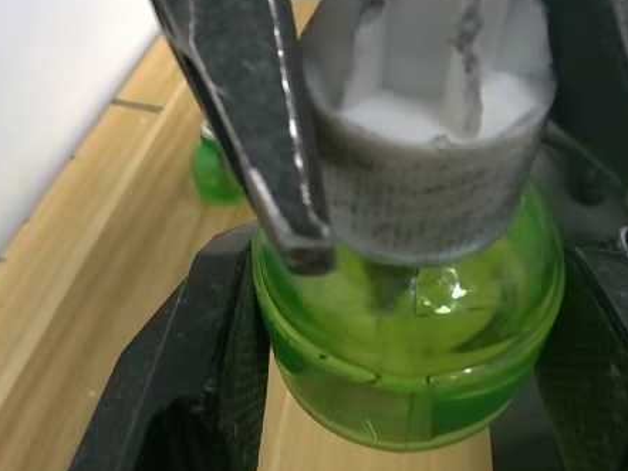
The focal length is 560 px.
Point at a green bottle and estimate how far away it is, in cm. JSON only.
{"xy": [408, 344], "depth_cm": 6.2}
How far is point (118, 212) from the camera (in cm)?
36.8
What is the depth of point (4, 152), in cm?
35.3
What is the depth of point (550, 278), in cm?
7.0
